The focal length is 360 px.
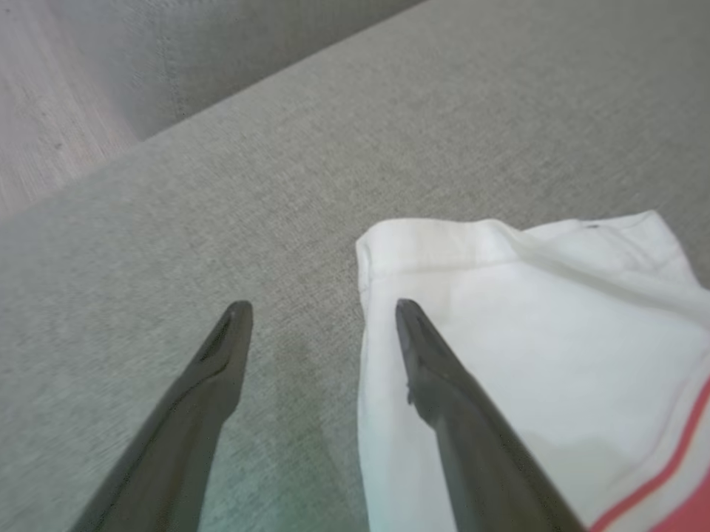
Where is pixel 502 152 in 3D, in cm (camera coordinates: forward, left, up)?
(15.3, -5.9, 4.6)

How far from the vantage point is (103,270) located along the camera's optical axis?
127 mm

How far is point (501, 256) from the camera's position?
0.451 feet

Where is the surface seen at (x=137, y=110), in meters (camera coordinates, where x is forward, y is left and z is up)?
(0.279, 0.176, 0.127)

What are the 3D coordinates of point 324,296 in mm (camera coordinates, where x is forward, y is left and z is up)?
(127, 11, -11)

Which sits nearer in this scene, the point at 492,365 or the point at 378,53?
the point at 492,365

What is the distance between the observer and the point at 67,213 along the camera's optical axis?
0.140 meters

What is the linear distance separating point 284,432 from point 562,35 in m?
0.216

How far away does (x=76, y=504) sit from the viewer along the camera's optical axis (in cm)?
9.8

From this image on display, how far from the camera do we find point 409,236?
0.445 ft

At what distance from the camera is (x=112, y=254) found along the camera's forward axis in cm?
13.0

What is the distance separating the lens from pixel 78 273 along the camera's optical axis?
12.7 cm

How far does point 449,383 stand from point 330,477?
0.058m

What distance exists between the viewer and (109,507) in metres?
0.050

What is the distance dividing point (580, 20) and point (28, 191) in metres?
0.685

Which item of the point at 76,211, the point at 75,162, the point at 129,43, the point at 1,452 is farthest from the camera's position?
the point at 75,162

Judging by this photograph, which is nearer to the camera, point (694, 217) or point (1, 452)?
point (1, 452)

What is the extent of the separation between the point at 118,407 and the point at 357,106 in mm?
150

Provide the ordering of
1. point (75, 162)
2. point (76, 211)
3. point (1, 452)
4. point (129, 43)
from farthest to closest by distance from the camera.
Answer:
point (75, 162), point (129, 43), point (76, 211), point (1, 452)

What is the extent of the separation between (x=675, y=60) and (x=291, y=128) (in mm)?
185

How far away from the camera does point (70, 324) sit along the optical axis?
0.119 m

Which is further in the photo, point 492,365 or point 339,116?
point 339,116

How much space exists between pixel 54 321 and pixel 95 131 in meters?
0.574
